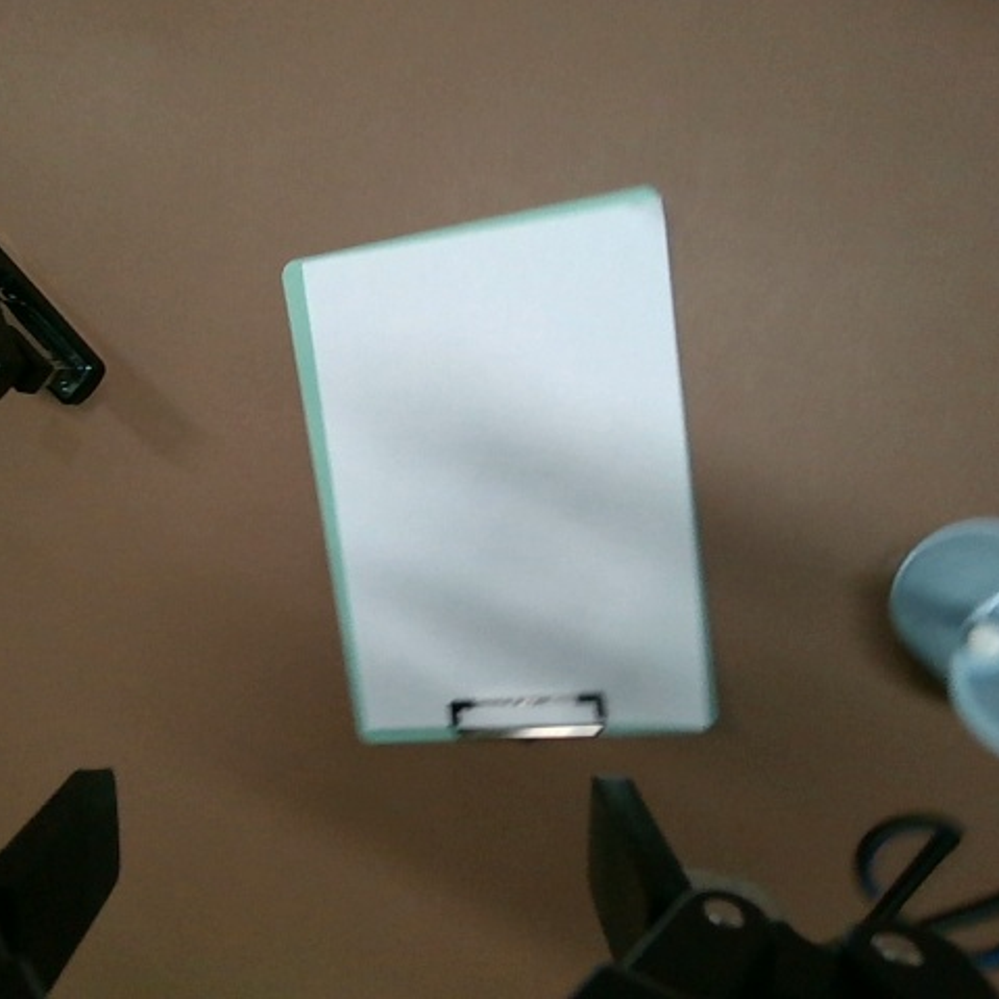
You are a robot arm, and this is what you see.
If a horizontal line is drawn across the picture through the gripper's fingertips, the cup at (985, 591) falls above it.
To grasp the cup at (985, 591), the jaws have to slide right.
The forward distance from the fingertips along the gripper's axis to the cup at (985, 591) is 178 mm.
